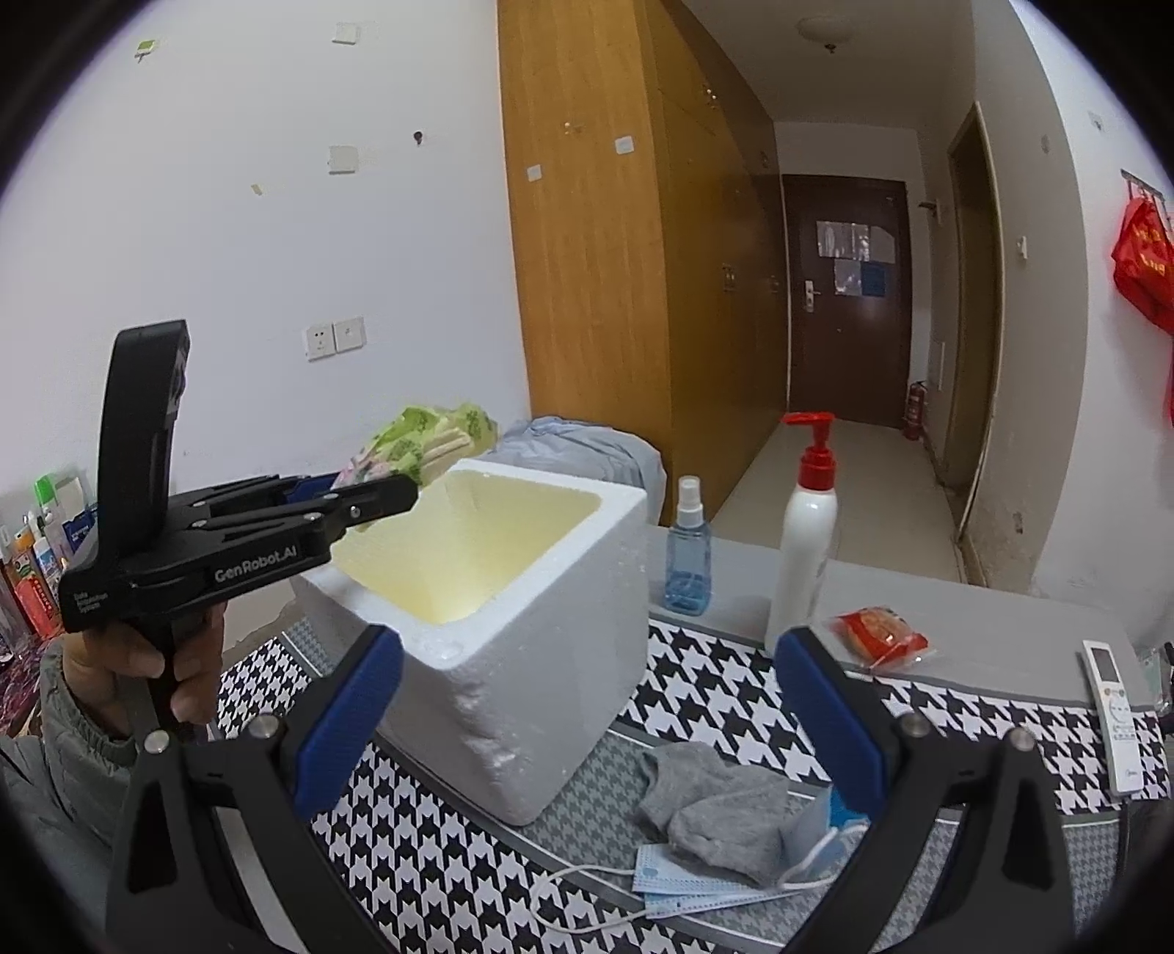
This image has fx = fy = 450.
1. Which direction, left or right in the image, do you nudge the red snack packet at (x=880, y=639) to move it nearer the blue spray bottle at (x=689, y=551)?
left
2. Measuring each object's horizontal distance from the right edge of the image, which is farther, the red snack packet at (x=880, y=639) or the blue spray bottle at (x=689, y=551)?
the blue spray bottle
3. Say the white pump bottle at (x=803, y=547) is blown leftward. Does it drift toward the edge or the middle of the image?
the middle
